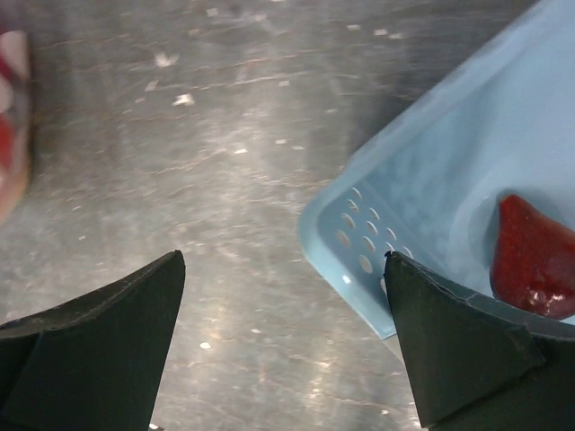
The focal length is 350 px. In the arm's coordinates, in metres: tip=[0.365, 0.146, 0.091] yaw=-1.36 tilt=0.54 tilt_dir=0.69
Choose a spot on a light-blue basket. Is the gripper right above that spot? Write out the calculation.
Light-blue basket: at (490, 134)
Where the gripper would land: (316, 196)
Offset right in the image ≈ 0.088 m
Offset up in the image ≈ 0.044 m
Image right, in the arm's axes = (cos(yaw), sin(yaw)) = (cos(-1.36), sin(-1.36)) = (0.209, -0.978)
Image up, in the arm's axes = (-sin(yaw), cos(yaw)) = (0.978, 0.209)
Move = offset right × image right + offset up × image up = 0.088 × (0.209, -0.978) + 0.044 × (0.978, 0.209) = (0.061, -0.077) m
Goal = tip + move = (0.365, 0.146) + (0.061, -0.077) = (0.426, 0.069) m
Length of the move = √(0.061² + (-0.077)²) = 0.098 m
Lined up (within 0.02 m)? 0.098 ≥ 0.02, so no
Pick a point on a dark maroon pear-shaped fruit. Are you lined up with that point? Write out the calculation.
Dark maroon pear-shaped fruit: at (534, 262)
Where the gripper would land: (316, 196)
Offset right in the image ≈ 0.111 m
Offset up in the image ≈ -0.010 m
Image right, in the arm's axes = (cos(yaw), sin(yaw)) = (cos(-1.36), sin(-1.36)) = (0.209, -0.978)
Image up, in the arm's axes = (-sin(yaw), cos(yaw)) = (0.978, 0.209)
Move = offset right × image right + offset up × image up = 0.111 × (0.209, -0.978) + (-0.010) × (0.978, 0.209) = (0.013, -0.111) m
Goal = tip + move = (0.365, 0.146) + (0.013, -0.111) = (0.378, 0.035) m
Length of the move = √(0.013² + (-0.111)²) = 0.112 m
Lined up (within 0.02 m)? 0.112 ≥ 0.02, so no
